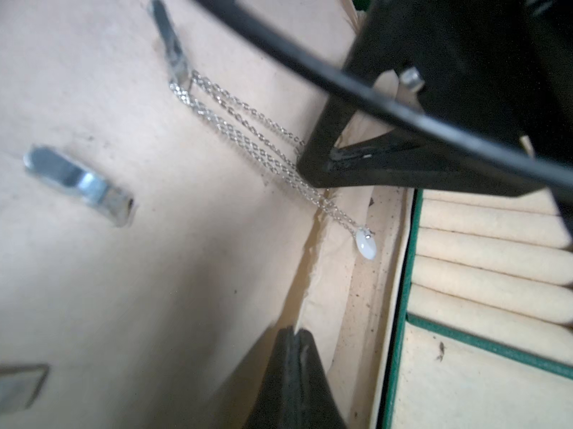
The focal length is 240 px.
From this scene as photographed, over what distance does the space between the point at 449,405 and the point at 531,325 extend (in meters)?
0.058

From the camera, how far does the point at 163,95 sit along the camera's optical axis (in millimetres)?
73

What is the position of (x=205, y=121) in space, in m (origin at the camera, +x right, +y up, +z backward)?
(-0.027, 0.030, -0.082)

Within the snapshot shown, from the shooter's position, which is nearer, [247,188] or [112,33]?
[112,33]

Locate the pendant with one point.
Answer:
[364,246]

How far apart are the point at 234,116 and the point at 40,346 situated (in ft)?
0.258

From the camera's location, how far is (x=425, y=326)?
13.8cm

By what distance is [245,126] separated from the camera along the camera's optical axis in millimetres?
94

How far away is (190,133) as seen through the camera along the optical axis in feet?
0.258

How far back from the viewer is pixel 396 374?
0.437 ft

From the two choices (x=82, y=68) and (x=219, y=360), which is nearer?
(x=82, y=68)

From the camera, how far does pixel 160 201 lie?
71 millimetres

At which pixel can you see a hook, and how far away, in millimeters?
(174, 64), 75 millimeters

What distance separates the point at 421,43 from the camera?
5.7cm

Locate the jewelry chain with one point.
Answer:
(246, 143)

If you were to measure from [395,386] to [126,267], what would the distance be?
0.472ft

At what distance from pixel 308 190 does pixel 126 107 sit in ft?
0.249

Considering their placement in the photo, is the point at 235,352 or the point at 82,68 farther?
the point at 235,352

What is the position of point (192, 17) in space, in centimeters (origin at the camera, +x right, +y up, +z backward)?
(-3.2, 6.4, -8.3)

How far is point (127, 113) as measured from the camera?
6.7 cm
